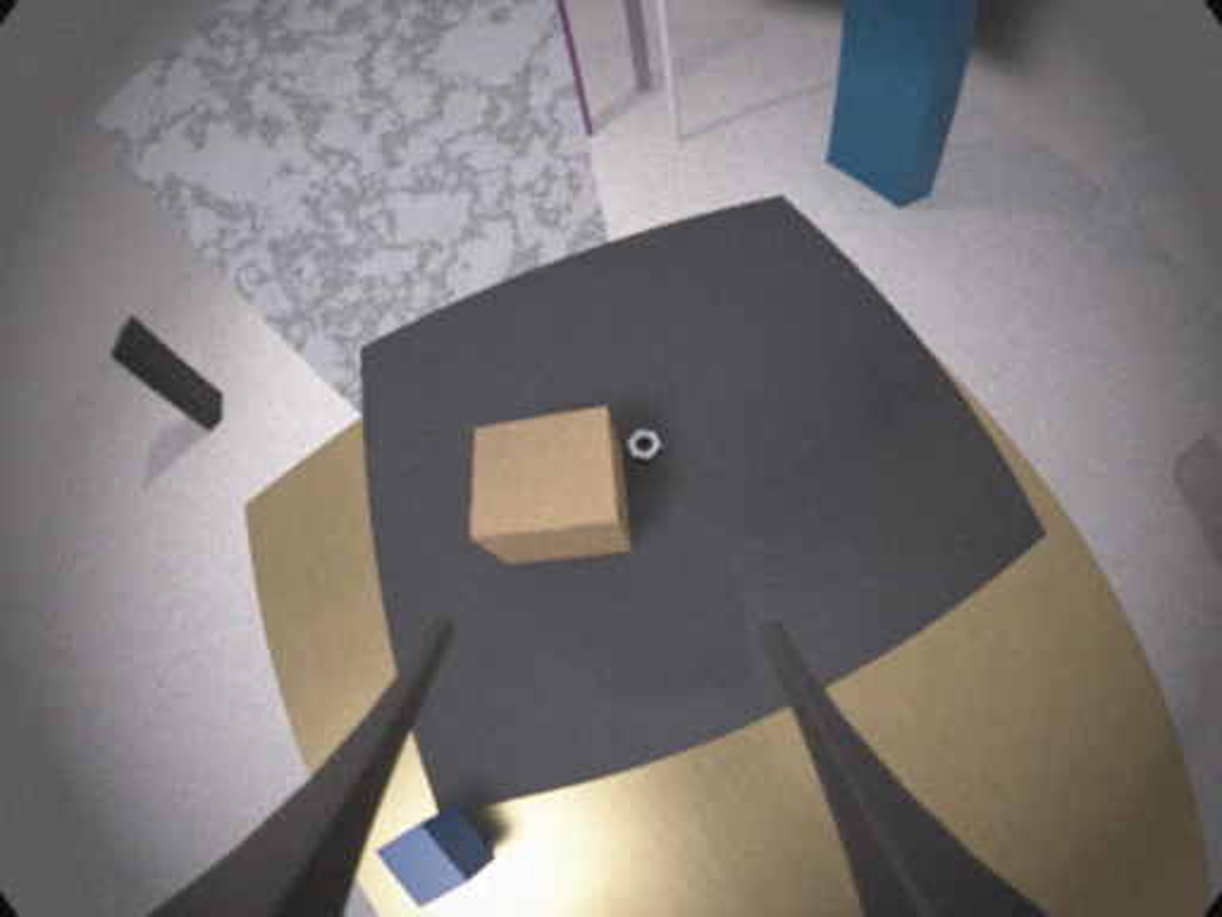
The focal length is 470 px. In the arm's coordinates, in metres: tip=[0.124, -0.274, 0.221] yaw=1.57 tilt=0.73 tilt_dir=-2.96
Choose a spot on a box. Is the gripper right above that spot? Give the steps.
Box: at (550, 488)
Spot straight below the gripper: (651, 653)
Error right in the image: about -0.042 m
Error up in the image: about 0.072 m
Image right, in the arm's axes = (cos(yaw), sin(yaw)) = (cos(1.57), sin(1.57)) = (0.001, 1.000)
Image up, in the arm's axes = (-sin(yaw), cos(yaw)) = (-1.000, 0.001)
Move = error right * image right + error up * image up = -0.042 * (0.001, 1.000) + 0.072 * (-1.000, 0.001) = (-0.072, -0.042) m
New position = tip + move = (0.124, -0.274) + (-0.072, -0.042) = (0.052, -0.316) m
Length of the move = sqrt((-0.072)^2 + (-0.042)^2) = 0.083 m
Lined up (within 0.02 m)? 0.083 >= 0.02, so no
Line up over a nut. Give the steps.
Nut: at (645, 454)
Spot straight below the gripper: (651, 653)
Error right in the image: about -0.001 m
Error up in the image: about 0.108 m
Image right, in the arm's axes = (cos(yaw), sin(yaw)) = (cos(1.57), sin(1.57)) = (0.001, 1.000)
Image up, in the arm's axes = (-sin(yaw), cos(yaw)) = (-1.000, 0.001)
Move = error right * image right + error up * image up = -0.001 * (0.001, 1.000) + 0.108 * (-1.000, 0.001) = (-0.108, -0.001) m
New position = tip + move = (0.124, -0.274) + (-0.108, -0.001) = (0.016, -0.275) m
Length of the move = sqrt((-0.108)^2 + (-0.001)^2) = 0.108 m
Lined up before moving (within 0.02 m)? 0.108 >= 0.02, so no
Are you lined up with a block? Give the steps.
Block: at (435, 856)
Spot straight below the gripper: (651, 653)
Error right in the image: about -0.097 m
Error up in the image: about -0.111 m
Image right, in the arm's axes = (cos(yaw), sin(yaw)) = (cos(1.57), sin(1.57)) = (0.001, 1.000)
Image up, in the arm's axes = (-sin(yaw), cos(yaw)) = (-1.000, 0.001)
Move = error right * image right + error up * image up = -0.097 * (0.001, 1.000) + (-0.111) * (-1.000, 0.001) = (0.111, -0.097) m
New position = tip + move = (0.124, -0.274) + (0.111, -0.097) = (0.235, -0.371) m
Length of the move = sqrt(0.111^2 + (-0.097)^2) = 0.147 m
Lined up (within 0.02 m)? 0.147 >= 0.02, so no
